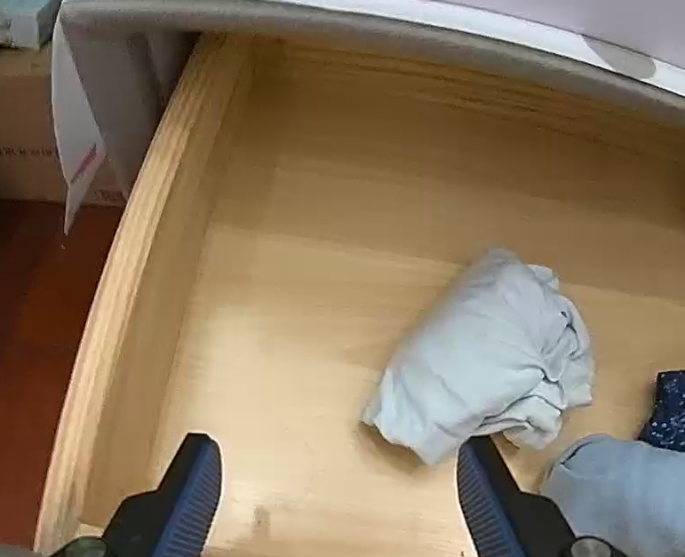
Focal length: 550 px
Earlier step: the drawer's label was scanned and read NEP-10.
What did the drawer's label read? The drawer's label read NEP-10.
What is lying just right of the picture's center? A rolled-up light grey cloth
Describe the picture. A gripper reaches into an open wooden drawer holding a few bundles of folded or rolled cloth.
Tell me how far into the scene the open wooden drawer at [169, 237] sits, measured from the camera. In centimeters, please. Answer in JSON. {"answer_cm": 22.8}
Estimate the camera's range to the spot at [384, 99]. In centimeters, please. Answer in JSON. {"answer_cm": 34.8}
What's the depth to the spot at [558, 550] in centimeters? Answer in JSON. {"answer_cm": 7.6}
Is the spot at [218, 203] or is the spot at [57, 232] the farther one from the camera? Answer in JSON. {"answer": "spot at [57, 232]"}
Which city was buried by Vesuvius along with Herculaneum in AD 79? Pompeii was buried along with Herculaneum.
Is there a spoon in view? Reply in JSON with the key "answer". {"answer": "no"}
